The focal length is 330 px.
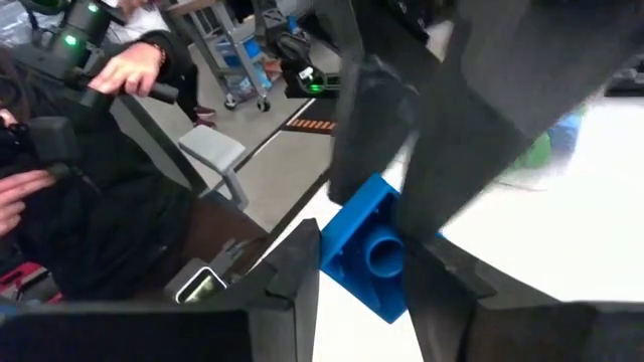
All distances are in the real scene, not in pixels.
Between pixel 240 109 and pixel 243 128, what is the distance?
1.584ft

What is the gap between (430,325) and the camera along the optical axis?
7.7 centimetres

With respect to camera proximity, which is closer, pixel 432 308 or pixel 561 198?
pixel 432 308

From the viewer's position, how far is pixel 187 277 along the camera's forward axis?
0.33 m

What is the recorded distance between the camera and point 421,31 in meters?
0.13

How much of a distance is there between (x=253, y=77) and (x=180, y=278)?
290.4 cm

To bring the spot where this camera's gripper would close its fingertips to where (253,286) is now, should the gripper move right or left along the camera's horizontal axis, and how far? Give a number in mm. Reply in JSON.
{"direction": "left", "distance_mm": 24}

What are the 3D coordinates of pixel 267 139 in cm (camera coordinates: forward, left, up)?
(256.2, 42.2, 32.2)

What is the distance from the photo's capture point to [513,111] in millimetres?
74

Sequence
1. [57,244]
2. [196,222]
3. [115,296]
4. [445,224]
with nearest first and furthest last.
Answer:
[445,224] → [57,244] → [115,296] → [196,222]

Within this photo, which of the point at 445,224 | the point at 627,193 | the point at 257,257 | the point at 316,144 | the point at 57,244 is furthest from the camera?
the point at 316,144

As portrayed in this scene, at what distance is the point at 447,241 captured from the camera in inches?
3.33

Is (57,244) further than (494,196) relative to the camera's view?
Yes

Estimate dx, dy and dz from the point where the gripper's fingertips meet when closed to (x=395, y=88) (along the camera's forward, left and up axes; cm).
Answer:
(1.4, -1.8, 5.3)

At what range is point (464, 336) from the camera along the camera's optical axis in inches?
2.46

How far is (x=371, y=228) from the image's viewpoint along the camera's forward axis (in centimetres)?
10.1

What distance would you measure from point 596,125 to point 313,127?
2108 mm

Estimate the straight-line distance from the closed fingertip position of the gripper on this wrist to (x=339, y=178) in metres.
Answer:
0.02

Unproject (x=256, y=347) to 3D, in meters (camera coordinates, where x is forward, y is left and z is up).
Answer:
(0.039, 0.008, -0.020)

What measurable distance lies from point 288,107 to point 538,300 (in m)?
2.99

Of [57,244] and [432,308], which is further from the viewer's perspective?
[57,244]

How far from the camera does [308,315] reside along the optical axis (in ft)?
0.26

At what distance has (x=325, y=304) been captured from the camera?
0.31m

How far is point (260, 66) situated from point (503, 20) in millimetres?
3309

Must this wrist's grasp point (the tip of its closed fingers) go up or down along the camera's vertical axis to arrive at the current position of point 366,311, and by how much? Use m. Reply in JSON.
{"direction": "down", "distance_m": 0.098}

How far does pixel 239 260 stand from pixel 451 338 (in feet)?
1.11

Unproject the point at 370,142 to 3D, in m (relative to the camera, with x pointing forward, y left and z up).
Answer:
(0.118, -0.018, 0.014)
